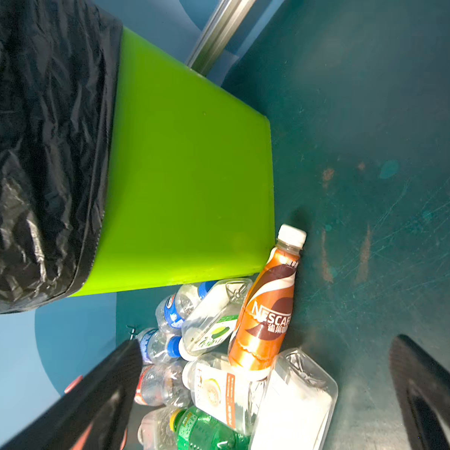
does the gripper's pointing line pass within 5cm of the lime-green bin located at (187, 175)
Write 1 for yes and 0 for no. 0
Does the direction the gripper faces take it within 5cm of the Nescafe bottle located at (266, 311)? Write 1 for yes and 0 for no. 0
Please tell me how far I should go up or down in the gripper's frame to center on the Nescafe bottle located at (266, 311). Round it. down by 13cm
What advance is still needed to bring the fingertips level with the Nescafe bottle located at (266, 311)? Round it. approx. 14cm
